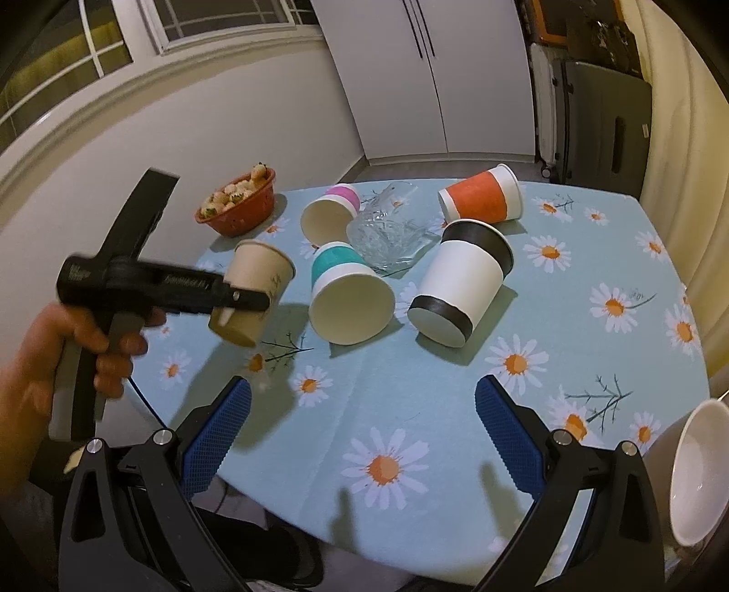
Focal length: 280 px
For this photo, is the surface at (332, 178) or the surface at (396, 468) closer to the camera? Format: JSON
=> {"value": "surface at (396, 468)"}
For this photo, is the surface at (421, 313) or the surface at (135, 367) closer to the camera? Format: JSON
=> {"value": "surface at (421, 313)"}
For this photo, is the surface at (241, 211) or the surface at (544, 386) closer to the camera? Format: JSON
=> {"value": "surface at (544, 386)"}
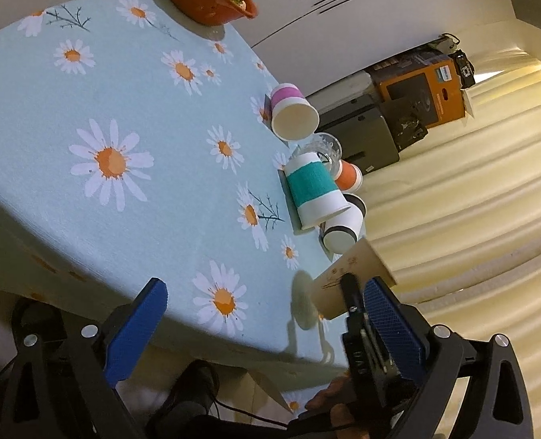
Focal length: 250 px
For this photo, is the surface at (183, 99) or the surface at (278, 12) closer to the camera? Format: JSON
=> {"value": "surface at (183, 99)"}
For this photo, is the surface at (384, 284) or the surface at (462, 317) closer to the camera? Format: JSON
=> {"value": "surface at (384, 284)"}
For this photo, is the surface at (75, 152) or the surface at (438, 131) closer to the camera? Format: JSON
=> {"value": "surface at (75, 152)"}
